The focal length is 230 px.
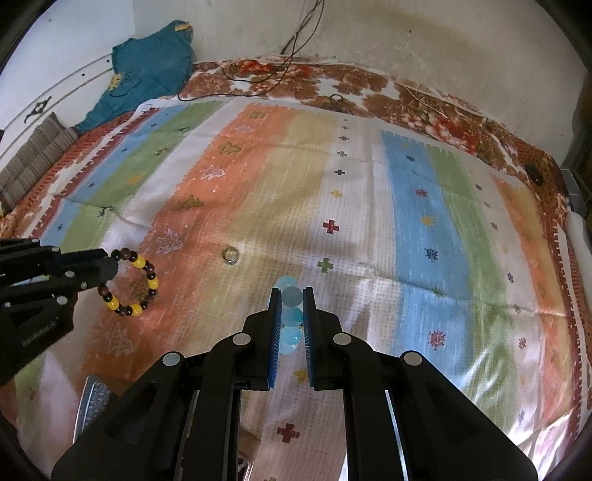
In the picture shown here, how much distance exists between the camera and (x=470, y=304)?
212mm

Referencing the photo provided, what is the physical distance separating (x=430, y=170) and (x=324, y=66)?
0.521 m

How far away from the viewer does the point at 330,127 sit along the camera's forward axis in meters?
0.416

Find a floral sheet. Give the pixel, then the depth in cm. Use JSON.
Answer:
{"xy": [370, 85], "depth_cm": 54.2}

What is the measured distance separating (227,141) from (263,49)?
1.892 ft

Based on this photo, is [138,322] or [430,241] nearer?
[138,322]

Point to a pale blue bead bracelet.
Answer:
[291,296]

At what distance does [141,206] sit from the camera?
267mm

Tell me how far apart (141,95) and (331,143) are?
2.089ft

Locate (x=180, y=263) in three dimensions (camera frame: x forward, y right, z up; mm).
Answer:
(228, -127, -24)

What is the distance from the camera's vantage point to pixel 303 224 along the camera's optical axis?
0.262 meters

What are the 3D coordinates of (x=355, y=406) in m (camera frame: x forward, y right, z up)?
(0.048, 0.016, -0.044)

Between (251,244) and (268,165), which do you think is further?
(268,165)

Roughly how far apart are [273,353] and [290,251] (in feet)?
0.553

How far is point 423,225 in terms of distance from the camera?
28.0 cm

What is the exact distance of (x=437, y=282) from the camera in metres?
0.229

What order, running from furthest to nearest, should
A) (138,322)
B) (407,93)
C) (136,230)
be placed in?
(407,93) → (136,230) → (138,322)

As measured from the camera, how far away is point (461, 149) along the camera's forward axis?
1.497 ft

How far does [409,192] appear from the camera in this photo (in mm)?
318
